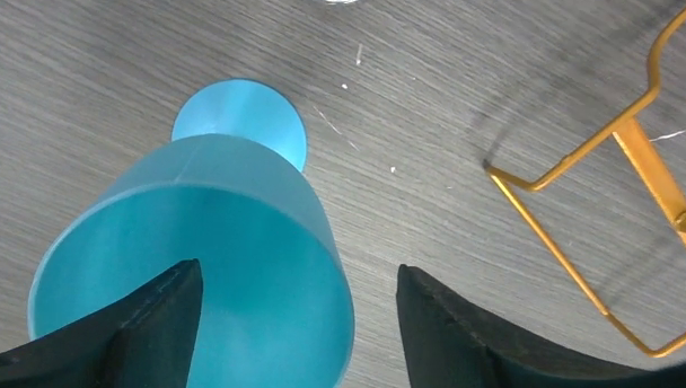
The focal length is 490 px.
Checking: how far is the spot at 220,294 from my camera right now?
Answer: Around 7.1 inches
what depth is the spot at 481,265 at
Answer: Around 12.5 inches
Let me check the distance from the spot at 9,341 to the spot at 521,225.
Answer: Around 13.3 inches
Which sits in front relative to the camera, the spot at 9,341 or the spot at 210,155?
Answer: The spot at 210,155
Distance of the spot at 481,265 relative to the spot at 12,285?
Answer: Around 11.6 inches
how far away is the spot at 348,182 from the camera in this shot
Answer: Around 11.2 inches
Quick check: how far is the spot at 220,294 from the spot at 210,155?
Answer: Around 2.5 inches
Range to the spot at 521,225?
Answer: Around 12.2 inches
